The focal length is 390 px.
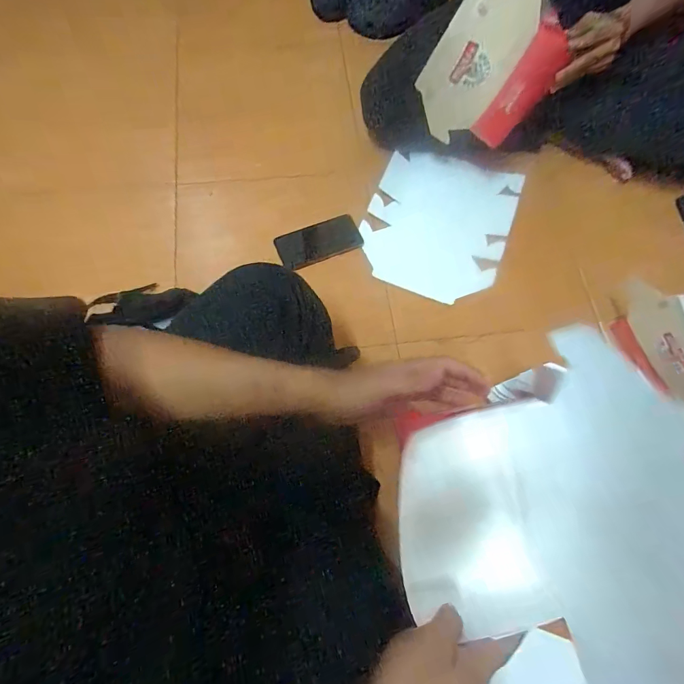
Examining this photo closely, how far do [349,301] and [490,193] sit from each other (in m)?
0.40

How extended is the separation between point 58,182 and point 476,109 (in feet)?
2.83

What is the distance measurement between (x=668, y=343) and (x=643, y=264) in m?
0.34

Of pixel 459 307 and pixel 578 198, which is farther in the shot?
pixel 578 198

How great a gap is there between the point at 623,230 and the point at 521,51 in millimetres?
490

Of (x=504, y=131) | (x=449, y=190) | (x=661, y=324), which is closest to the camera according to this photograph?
(x=661, y=324)

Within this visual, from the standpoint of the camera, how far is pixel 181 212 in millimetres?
768

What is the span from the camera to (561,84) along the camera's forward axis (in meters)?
0.70

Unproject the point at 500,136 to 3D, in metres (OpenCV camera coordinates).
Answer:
(0.303, -0.395, 0.745)

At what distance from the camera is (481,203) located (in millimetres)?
825

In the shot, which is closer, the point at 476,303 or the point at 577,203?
the point at 476,303

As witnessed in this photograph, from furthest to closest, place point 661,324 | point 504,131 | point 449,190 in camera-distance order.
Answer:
1. point 449,190
2. point 504,131
3. point 661,324

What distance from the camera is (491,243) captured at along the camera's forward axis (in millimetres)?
800

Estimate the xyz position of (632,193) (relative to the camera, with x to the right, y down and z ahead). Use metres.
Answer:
(0.653, -0.334, 0.872)

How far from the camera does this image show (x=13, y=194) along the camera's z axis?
31.62 inches

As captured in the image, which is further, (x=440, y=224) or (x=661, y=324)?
(x=440, y=224)

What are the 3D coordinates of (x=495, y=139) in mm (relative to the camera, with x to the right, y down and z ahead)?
(296, -392, 751)

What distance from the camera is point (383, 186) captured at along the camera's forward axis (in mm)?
825

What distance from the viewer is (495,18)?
58.8 centimetres

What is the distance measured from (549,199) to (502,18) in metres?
0.44

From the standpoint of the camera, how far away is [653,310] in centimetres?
64.4

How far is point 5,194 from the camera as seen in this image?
0.80 meters

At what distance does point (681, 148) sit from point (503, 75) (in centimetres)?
46.9
